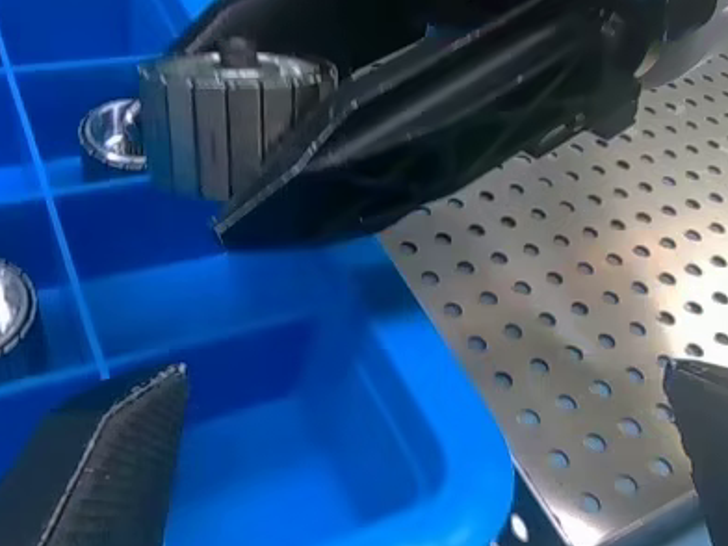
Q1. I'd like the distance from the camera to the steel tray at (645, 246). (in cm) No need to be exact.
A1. around 31 cm

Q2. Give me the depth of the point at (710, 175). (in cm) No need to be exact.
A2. around 36 cm

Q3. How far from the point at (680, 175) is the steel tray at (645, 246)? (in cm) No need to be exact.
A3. around 6 cm

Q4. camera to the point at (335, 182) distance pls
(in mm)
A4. around 118 mm

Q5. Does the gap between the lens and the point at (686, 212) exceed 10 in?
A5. yes

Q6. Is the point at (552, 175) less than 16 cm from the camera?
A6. no

